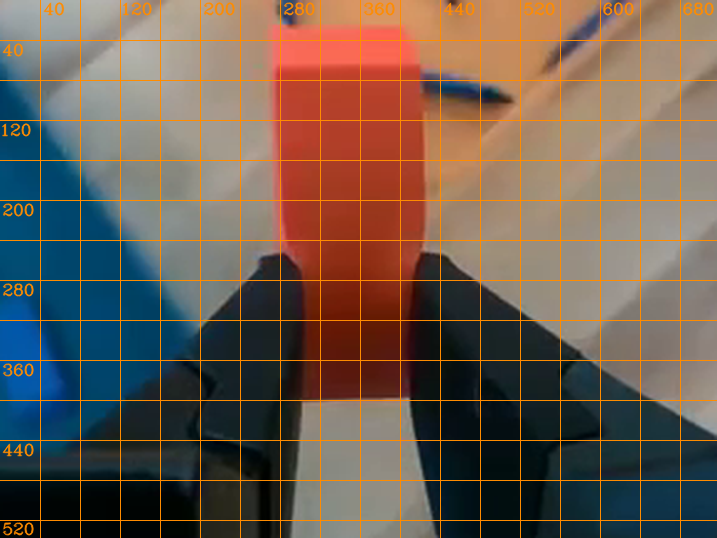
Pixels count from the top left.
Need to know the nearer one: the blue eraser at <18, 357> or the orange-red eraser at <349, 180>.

The orange-red eraser.

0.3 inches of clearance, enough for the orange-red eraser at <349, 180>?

No.

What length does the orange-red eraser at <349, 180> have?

1.8 inches.

